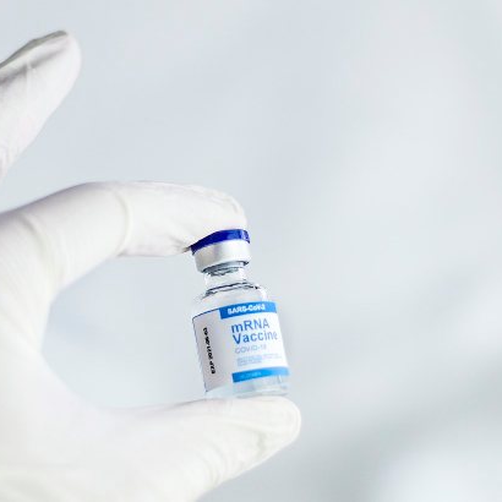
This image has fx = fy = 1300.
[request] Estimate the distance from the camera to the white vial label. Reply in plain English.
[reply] Looks like 30 cm.
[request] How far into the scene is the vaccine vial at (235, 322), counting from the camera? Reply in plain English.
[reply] Close to 30 cm.
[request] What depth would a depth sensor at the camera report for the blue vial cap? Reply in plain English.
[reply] Maybe 31 cm.
